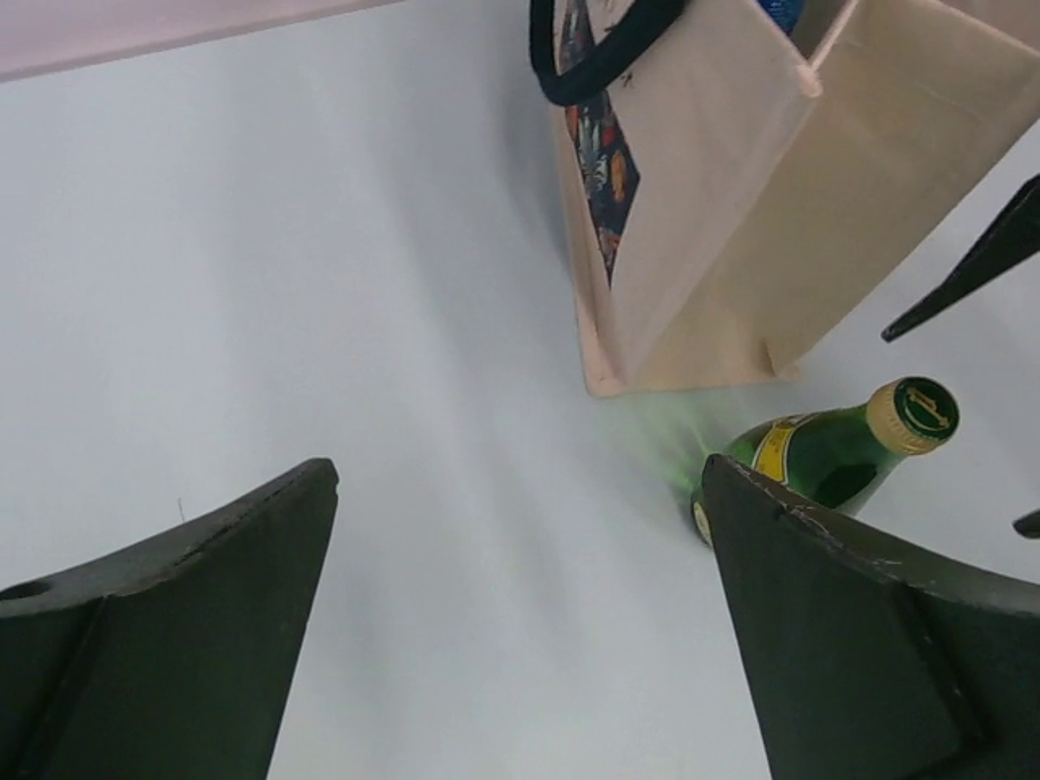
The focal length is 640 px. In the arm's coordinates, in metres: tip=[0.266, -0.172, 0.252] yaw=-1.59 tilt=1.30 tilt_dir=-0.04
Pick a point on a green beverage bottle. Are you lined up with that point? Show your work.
Green beverage bottle: pixel (832, 455)
Spot straight below the gripper: (492, 594)
Error right in the image ≈ 0.139 m
Error up in the image ≈ 0.041 m
Image right, in the arm's axes = (cos(yaw), sin(yaw)) = (cos(-1.59), sin(-1.59)) = (-0.019, -1.000)
Image up, in the arm's axes = (-sin(yaw), cos(yaw)) = (1.000, -0.019)
Move = error right × image right + error up × image up = 0.139 × (-0.019, -1.000) + 0.041 × (1.000, -0.019) = (0.038, -0.140) m
Target = tip + move = (0.266, -0.172) + (0.038, -0.140) = (0.304, -0.312) m
Distance to move = √(0.038² + (-0.140)²) = 0.145 m
Lined up (within 0.02 m)? 0.145 ≥ 0.02, so no
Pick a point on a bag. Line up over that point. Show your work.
Bag: pixel (753, 171)
Spot straight below the gripper: (492, 594)
Error right in the image ≈ 0.087 m
Error up in the image ≈ 0.122 m
Image right, in the arm's axes = (cos(yaw), sin(yaw)) = (cos(-1.59), sin(-1.59)) = (-0.019, -1.000)
Image up, in the arm's axes = (-sin(yaw), cos(yaw)) = (1.000, -0.019)
Move = error right × image right + error up × image up = 0.087 × (-0.019, -1.000) + 0.122 × (1.000, -0.019) = (0.120, -0.089) m
Target = tip + move = (0.266, -0.172) + (0.120, -0.089) = (0.386, -0.261) m
Distance to move = √(0.120² + (-0.089)²) = 0.149 m
Lined up before moving (within 0.02 m)? 0.149 ≥ 0.02, so no
